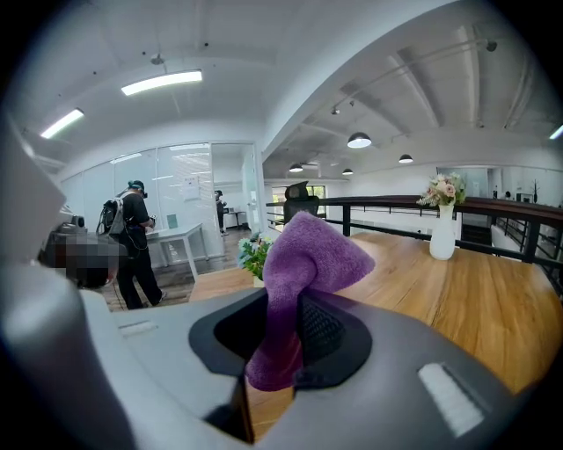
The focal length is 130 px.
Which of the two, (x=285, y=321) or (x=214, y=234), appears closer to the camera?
(x=285, y=321)

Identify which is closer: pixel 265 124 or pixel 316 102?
pixel 316 102

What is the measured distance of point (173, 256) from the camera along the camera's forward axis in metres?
2.288

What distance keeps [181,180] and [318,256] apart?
121.70 inches

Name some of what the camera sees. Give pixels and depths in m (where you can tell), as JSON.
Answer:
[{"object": "potted plant", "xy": [254, 256], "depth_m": 0.293}, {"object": "person", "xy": [132, 243]}, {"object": "purple cloth", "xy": [299, 282], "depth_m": 0.095}]

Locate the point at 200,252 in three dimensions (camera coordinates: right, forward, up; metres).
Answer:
(-1.729, 2.454, -0.622)

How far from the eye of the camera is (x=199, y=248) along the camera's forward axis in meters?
2.438

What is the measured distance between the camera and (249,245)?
31.4cm

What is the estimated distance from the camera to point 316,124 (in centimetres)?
350.0

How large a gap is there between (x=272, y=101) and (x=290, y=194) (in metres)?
2.218

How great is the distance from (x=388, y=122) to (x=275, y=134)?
3937mm

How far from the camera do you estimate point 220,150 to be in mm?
2606

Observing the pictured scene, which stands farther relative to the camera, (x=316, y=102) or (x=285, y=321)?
(x=316, y=102)

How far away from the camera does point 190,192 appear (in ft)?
7.599

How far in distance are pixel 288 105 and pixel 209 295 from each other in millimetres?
2313

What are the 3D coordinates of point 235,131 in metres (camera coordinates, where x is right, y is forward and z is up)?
(-1.057, 2.478, 1.996)

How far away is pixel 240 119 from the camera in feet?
8.080

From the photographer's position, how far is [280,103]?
1781 millimetres
